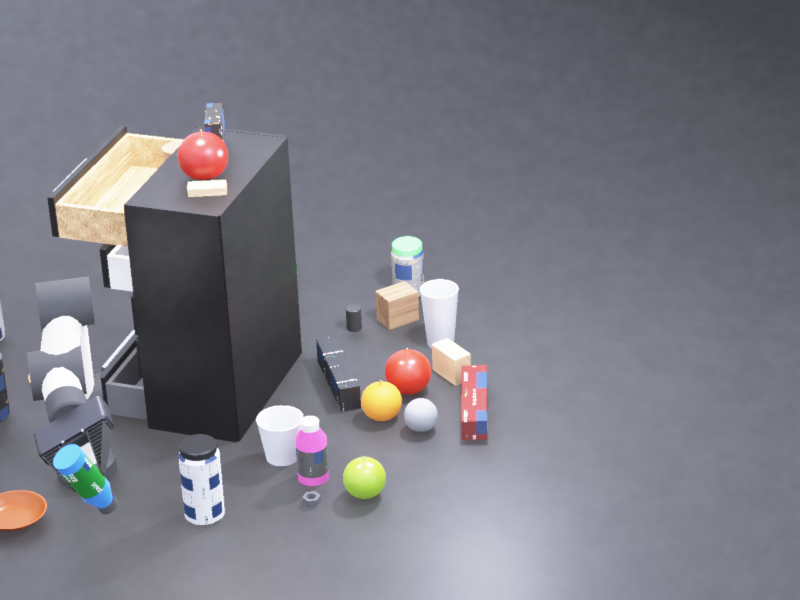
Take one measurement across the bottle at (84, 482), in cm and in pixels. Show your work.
Physical span ~ 4.4 cm
Edge pixels: (75, 490), (98, 470)
Span in the image = sqrt((98 - 75)**2 + (490 - 470)**2) = 30 px
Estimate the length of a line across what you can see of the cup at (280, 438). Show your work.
Physical span ~ 10.1 cm
Edge pixels: (280, 406), (280, 465)
Span in the image = 465 - 406 = 59 px
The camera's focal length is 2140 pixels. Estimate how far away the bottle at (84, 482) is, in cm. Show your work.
Depth = focal length * physical span / span in the image = 2140 * 4.4 / 30 = 313.9 cm
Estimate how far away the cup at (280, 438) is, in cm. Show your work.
Depth = focal length * physical span / span in the image = 2140 * 10.1 / 59 = 366.3 cm
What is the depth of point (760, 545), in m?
3.34
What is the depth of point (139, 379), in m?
3.81
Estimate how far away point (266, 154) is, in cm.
362.3
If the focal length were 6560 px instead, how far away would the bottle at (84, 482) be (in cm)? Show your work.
Depth = focal length * physical span / span in the image = 6560 * 4.4 / 30 = 962.1 cm
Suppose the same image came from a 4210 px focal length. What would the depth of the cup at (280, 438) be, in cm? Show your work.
Depth = focal length * physical span / span in the image = 4210 * 10.1 / 59 = 720.7 cm
